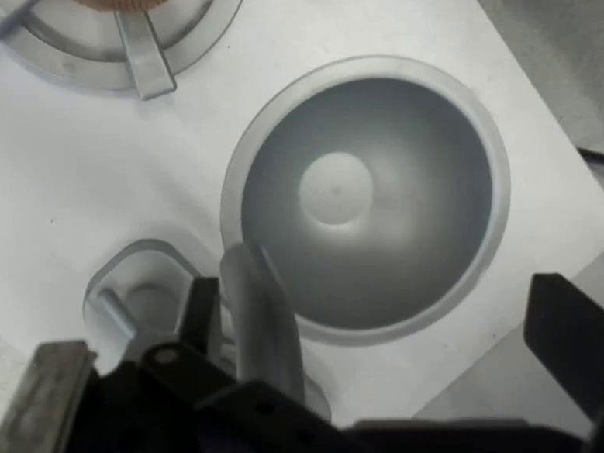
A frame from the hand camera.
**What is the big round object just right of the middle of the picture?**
A bowl

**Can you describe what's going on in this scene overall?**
A view from above shows an empty, round grey bowl on a white surface, with other grey items near it. Dark gripper parts reach in from the bottom and right edges, beside a rounded grey piece that overlaps the bowl's rim. Part of a grey ring-shaped object with a brown, ridged centre shows in the top left corner.

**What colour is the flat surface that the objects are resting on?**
White

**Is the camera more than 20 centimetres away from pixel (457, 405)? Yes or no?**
Yes

